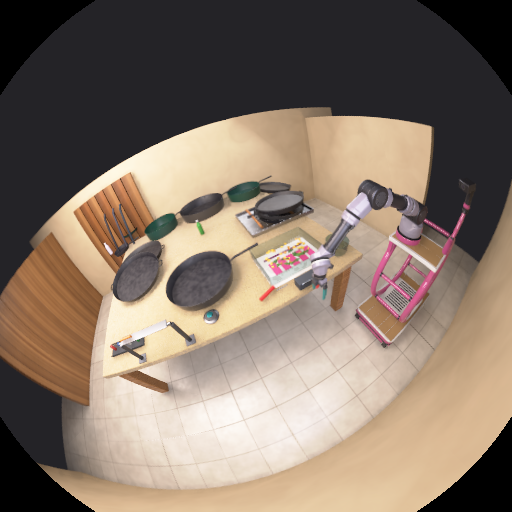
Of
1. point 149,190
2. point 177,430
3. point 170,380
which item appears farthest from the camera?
point 149,190

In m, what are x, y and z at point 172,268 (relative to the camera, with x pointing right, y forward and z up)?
(-0.786, 1.588, -0.118)

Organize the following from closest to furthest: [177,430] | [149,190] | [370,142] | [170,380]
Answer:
[177,430]
[170,380]
[370,142]
[149,190]

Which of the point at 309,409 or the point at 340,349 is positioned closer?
the point at 309,409

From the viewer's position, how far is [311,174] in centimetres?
329.0

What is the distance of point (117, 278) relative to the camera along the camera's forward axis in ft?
5.03

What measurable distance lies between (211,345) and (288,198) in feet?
5.79

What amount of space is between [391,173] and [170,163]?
3.05 meters

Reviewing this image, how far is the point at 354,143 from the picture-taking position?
2.01m

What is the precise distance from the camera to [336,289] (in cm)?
149.5

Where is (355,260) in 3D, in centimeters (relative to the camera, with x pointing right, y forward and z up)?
(72.1, 118.4, -3.3)

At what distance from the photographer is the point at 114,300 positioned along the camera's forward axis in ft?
4.68

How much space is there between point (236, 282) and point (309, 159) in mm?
2979

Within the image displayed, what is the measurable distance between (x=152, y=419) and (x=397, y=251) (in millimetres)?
3597

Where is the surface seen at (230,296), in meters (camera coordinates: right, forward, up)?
(-0.172, 1.196, -0.272)

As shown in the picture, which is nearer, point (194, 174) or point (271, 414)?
point (271, 414)

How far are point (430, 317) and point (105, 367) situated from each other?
3.04m

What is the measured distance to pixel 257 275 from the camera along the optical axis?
1.29 metres

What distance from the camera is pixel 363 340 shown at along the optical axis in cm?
136.7

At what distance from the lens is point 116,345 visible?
1.00 m

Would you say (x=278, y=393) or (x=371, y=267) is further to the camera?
(x=371, y=267)

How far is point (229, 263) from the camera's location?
1.41 meters

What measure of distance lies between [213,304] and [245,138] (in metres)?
2.53
